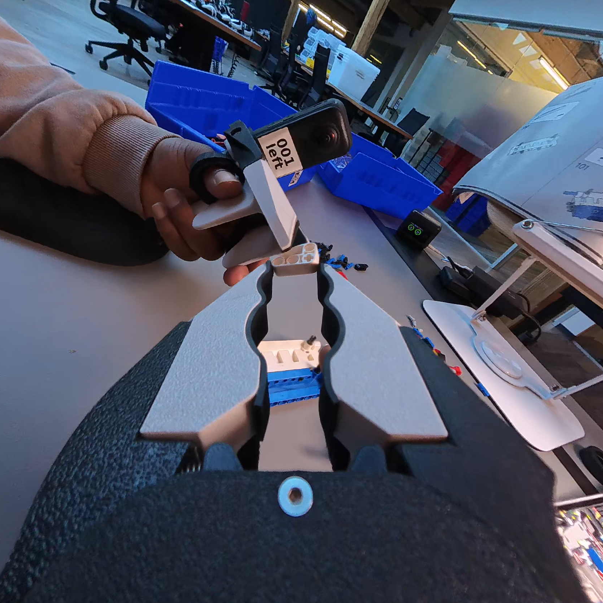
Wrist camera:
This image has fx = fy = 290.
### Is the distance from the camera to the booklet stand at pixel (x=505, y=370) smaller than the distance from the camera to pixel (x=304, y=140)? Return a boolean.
False

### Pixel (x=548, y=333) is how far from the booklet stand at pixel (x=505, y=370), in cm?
roughly 325.2 centimetres

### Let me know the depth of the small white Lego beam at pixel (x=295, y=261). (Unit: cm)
Its depth is about 14.1 centimetres.

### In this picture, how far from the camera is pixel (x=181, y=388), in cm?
Around 7.3 centimetres.

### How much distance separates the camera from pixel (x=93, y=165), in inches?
Approximately 9.1 inches.

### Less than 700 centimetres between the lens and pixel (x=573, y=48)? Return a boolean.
True

